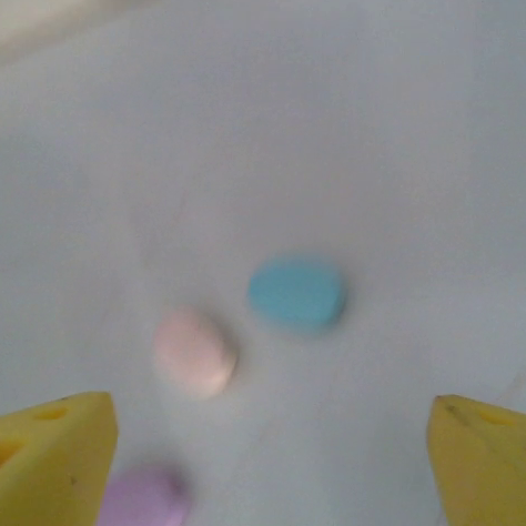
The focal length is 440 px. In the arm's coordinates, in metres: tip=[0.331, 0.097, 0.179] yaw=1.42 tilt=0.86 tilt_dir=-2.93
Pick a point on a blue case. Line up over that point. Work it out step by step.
Blue case: pixel (296, 293)
Where the gripper would land: (386, 410)
Error right in the image ~ -0.046 m
Error up in the image ~ 0.067 m
Image right, in the arm's axes = (cos(yaw), sin(yaw)) = (cos(1.42), sin(1.42)) = (0.150, 0.989)
Image up, in the arm's axes = (-sin(yaw), cos(yaw)) = (-0.989, 0.150)
Move = error right * image right + error up * image up = -0.046 * (0.150, 0.989) + 0.067 * (-0.989, 0.150) = (-0.073, -0.035) m
Target = tip + move = (0.331, 0.097) + (-0.073, -0.035) = (0.258, 0.062) m
Length of the move = sqrt((-0.073)**2 + (-0.035)**2) = 0.081 m
Lined up to begin with (within 0.02 m)? 0.081 >= 0.02, so no
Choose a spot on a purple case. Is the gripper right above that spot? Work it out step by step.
Purple case: pixel (141, 498)
Where the gripper would land: (386, 410)
Error right in the image ~ -0.161 m
Error up in the image ~ -0.057 m
Image right, in the arm's axes = (cos(yaw), sin(yaw)) = (cos(1.42), sin(1.42)) = (0.150, 0.989)
Image up, in the arm's axes = (-sin(yaw), cos(yaw)) = (-0.989, 0.150)
Move = error right * image right + error up * image up = -0.161 * (0.150, 0.989) + (-0.057) * (-0.989, 0.150) = (0.032, -0.168) m
Target = tip + move = (0.331, 0.097) + (0.032, -0.168) = (0.363, -0.071) m
Length of the move = sqrt(0.032**2 + (-0.168)**2) = 0.171 m
Lined up (within 0.02 m)? 0.171 >= 0.02, so no
